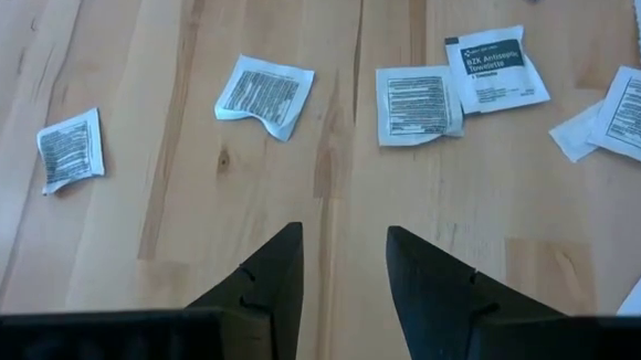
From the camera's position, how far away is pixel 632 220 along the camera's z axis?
0.631 feet

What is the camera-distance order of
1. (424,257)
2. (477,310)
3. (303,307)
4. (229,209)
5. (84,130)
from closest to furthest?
(477,310)
(424,257)
(303,307)
(229,209)
(84,130)

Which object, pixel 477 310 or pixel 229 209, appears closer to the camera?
pixel 477 310

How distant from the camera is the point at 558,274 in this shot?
19.0 centimetres

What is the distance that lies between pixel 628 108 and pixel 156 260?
29.5cm

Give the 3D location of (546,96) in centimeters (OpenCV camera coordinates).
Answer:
(13.5, -5.0, 21.4)

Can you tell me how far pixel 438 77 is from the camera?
227 millimetres

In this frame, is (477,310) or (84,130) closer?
(477,310)

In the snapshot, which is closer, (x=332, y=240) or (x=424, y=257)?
(x=424, y=257)

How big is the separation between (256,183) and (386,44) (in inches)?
4.98

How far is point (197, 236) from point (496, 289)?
0.625ft

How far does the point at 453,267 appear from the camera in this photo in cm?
7.8

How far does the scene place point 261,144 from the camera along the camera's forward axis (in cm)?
23.3

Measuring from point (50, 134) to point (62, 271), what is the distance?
0.101m

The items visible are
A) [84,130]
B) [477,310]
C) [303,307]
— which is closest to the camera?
[477,310]

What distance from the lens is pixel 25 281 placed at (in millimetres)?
230

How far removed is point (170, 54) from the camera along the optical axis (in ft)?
0.858

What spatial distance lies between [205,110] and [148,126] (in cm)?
4.2

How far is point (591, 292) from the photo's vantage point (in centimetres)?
18.6

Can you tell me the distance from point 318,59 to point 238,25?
0.069 metres

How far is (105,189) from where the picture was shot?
23.9cm

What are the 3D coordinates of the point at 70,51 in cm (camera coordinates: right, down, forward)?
(-19.7, -10.1, 27.5)

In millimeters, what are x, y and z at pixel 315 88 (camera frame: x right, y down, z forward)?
(-3, -61, 238)
